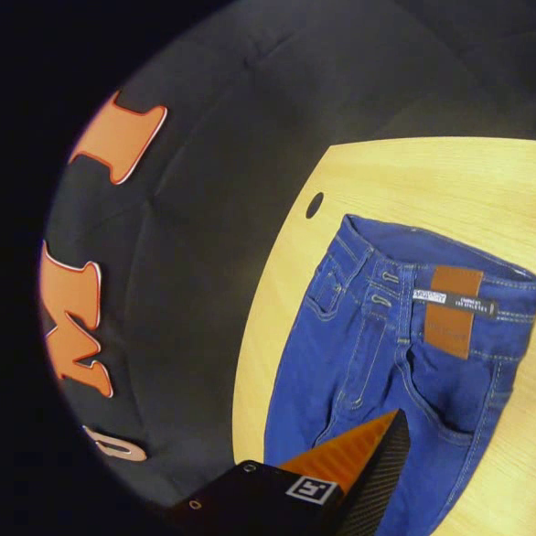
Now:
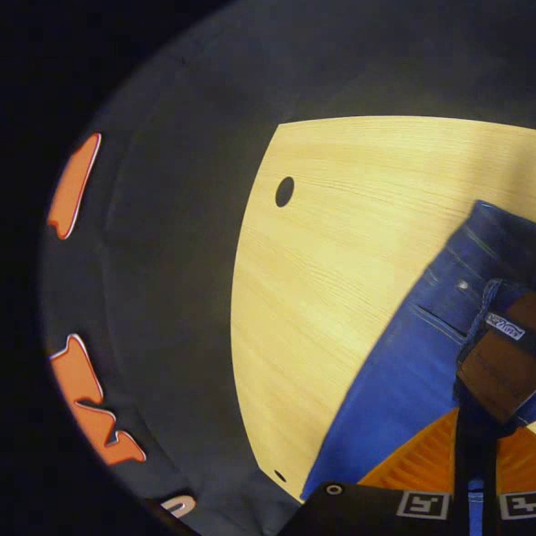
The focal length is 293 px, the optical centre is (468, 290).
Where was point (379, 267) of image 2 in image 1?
hidden
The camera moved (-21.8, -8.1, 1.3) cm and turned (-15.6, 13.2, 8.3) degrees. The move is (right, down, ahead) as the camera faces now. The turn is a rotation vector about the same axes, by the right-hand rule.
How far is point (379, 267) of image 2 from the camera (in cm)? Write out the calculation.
In image 1: hidden, so can't triangulate
Depth by eye ≈ 30.2 cm
